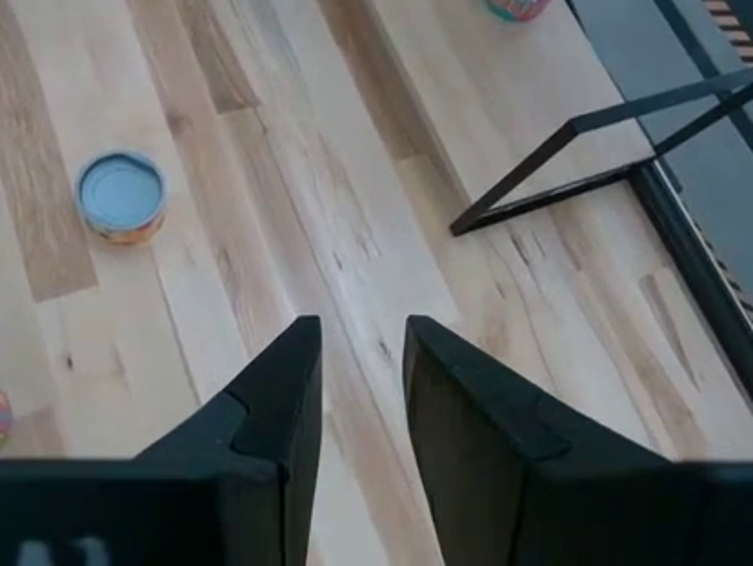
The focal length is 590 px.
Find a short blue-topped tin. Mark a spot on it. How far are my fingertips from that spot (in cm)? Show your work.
Where the fingertips would meet: at (370, 339), depth ~ 10.9 cm
Short blue-topped tin: at (122, 181), depth ~ 44.3 cm
Ahead = object depth - fingertip depth = 44.3 - 10.9 = 33.4 cm
Right of the fingertips ~ -15.5 cm
Down from the fingertips ~ -6.2 cm
Distance = sqrt(ahead**2 + right**2 + down**2) = sqrt(33.4**2 + (-15.5)**2 + (-6.2)**2) = 37.3 cm
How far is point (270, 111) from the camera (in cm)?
52.1
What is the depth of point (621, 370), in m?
0.502
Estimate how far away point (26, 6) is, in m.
0.511
